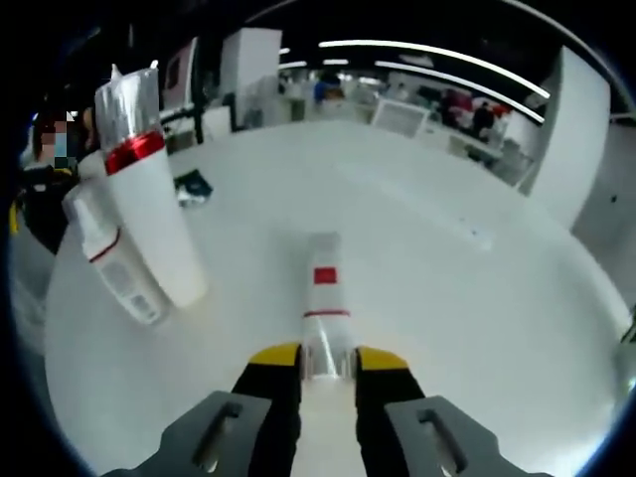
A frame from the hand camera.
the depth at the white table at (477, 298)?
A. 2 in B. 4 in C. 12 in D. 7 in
D
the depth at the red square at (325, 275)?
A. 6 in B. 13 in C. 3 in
A
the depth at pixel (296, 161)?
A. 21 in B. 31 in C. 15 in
C
